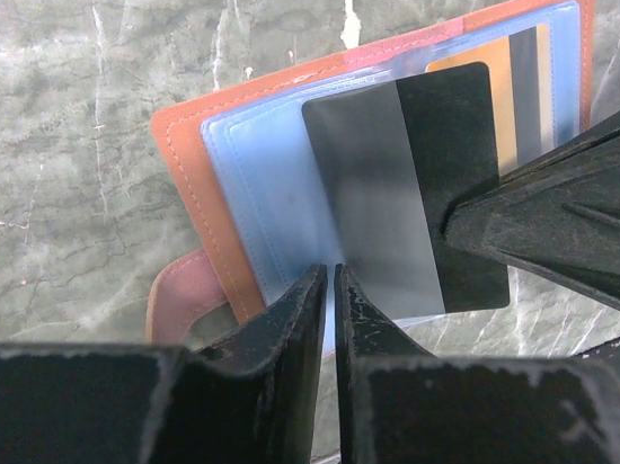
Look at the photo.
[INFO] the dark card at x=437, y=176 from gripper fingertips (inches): 2
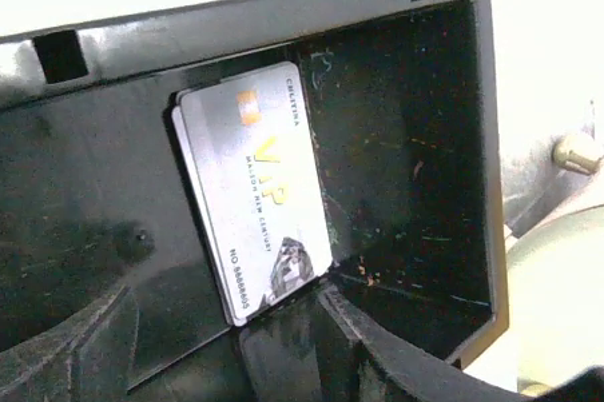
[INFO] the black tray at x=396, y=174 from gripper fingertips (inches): 3
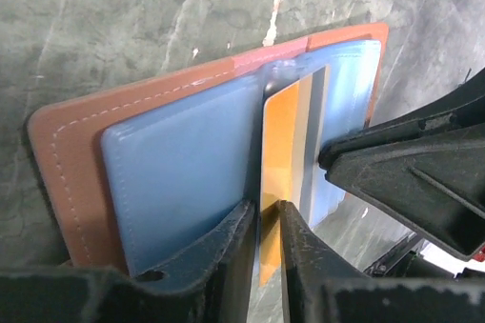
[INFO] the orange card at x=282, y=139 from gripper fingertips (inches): 1
